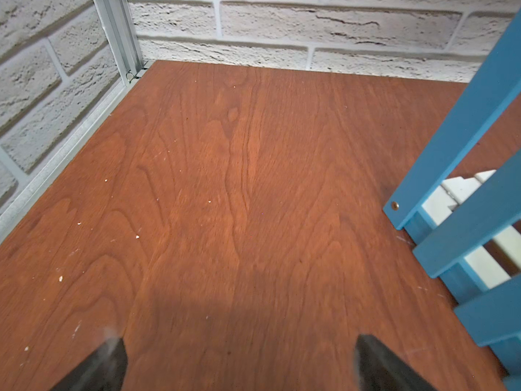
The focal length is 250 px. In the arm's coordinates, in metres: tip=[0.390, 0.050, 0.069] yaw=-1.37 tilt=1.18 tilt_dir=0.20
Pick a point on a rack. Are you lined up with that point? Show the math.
Rack: pixel (502, 207)
Going straight down, the gripper lands at: (243, 374)
Offset right in the picture: about 0.131 m
Offset up in the picture: about 0.055 m
Picture right, in the arm's axes = (cos(yaw), sin(yaw)) = (cos(-1.37), sin(-1.37)) = (0.199, -0.980)
Picture up, in the arm's axes = (-sin(yaw), cos(yaw)) = (0.980, 0.199)
Move = offset right * picture right + offset up * picture up = 0.131 * (0.199, -0.980) + 0.055 * (0.980, 0.199) = (0.080, -0.117) m
New position = tip + move = (0.390, 0.050) + (0.080, -0.117) = (0.470, -0.067) m
Distance to move = sqrt(0.080^2 + (-0.117)^2) = 0.142 m
Lined up (within 0.02 m)? 0.142 >= 0.02, so no
